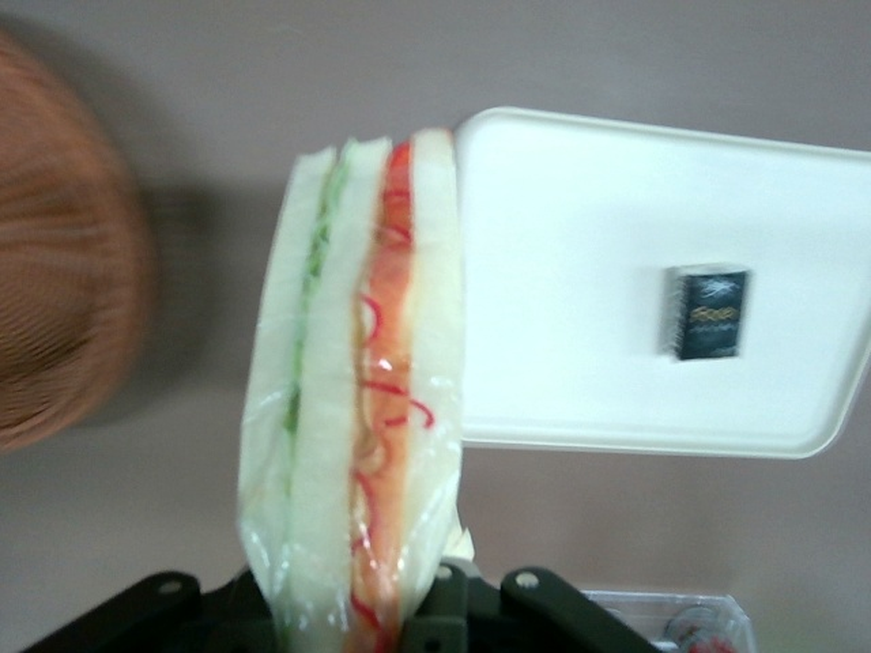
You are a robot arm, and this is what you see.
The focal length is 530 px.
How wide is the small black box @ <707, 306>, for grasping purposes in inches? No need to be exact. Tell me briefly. Around 2 inches, I'd say.
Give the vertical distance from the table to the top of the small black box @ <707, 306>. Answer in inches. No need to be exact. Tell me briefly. It reaches 1 inch.
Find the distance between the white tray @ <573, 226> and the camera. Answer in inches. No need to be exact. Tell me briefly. Depth: 16 inches.
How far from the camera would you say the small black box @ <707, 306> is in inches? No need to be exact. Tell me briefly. That's 16 inches.
